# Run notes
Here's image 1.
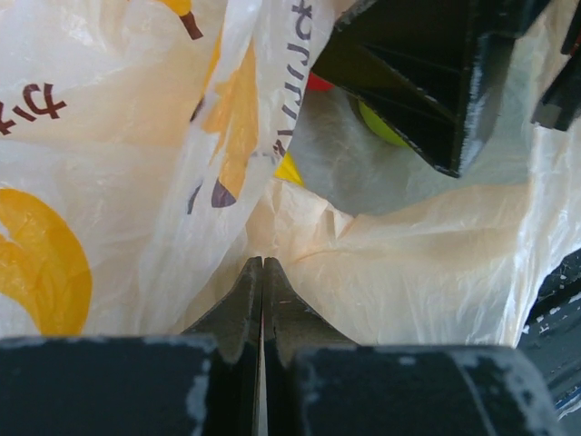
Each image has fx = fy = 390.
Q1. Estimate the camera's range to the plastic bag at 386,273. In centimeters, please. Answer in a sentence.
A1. It's 17 cm away.

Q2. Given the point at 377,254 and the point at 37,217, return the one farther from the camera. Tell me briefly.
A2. Looks like the point at 377,254.

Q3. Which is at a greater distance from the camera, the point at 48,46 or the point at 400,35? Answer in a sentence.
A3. The point at 48,46 sits farther back.

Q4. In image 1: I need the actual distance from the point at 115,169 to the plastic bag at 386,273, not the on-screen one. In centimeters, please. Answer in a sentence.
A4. My estimate is 12 cm.

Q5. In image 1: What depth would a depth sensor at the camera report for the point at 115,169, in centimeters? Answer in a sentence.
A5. It's roughly 16 cm from the lens.

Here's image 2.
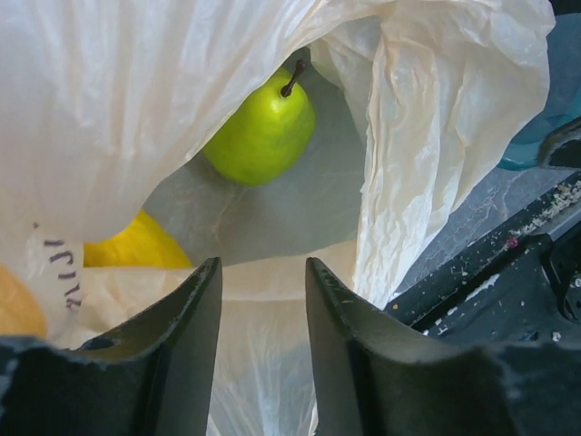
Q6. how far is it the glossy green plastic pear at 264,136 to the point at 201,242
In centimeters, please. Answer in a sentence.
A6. I'd say 9 cm.

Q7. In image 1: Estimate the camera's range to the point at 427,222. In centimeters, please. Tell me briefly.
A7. Looks like 18 cm.

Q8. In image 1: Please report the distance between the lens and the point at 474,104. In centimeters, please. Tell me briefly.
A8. Around 10 cm.

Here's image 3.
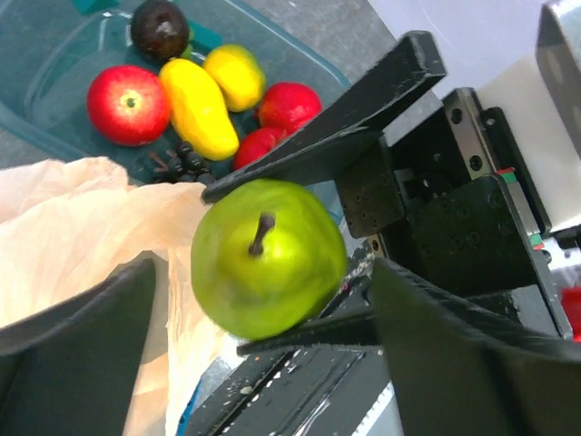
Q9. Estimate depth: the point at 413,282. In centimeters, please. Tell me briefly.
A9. About 12 cm.

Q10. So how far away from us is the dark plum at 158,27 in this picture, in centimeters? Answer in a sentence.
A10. I'd say 40 cm.

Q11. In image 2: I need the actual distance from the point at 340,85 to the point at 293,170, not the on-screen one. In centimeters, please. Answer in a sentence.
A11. That's roughly 9 cm.

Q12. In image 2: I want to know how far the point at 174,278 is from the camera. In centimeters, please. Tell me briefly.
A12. Looks like 18 cm.

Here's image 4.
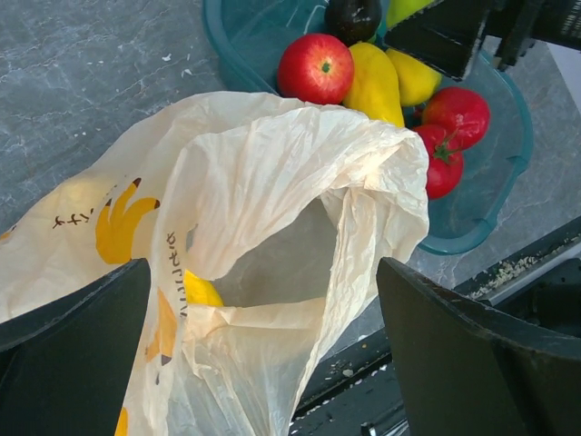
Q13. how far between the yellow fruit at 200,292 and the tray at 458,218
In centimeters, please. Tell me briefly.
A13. Around 29 cm.

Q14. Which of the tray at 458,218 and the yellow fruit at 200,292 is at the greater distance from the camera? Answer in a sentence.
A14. The tray lies farther out.

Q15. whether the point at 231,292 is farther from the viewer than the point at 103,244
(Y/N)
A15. Y

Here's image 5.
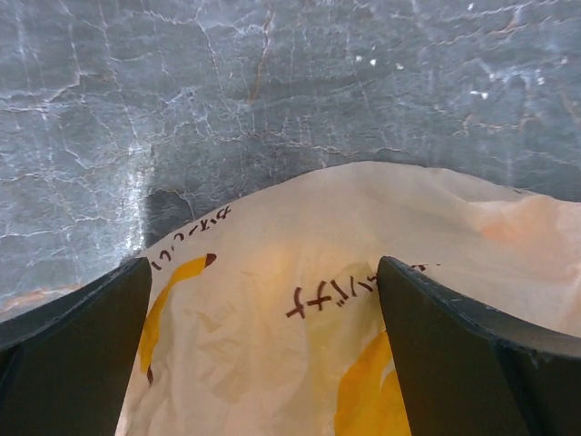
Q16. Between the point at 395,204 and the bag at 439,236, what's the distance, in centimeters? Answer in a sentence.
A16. I get 2 cm.

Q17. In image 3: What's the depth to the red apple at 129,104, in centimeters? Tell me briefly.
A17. Somewhere near 35 cm.

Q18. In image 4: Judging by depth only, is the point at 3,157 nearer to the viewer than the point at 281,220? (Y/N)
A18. N

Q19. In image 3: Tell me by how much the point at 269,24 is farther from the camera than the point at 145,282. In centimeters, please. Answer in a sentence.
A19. It's 31 cm deeper.

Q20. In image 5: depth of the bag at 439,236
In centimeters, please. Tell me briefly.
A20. Roughly 17 cm.

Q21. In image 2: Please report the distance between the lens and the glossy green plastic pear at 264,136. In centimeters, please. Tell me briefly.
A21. Around 20 cm.

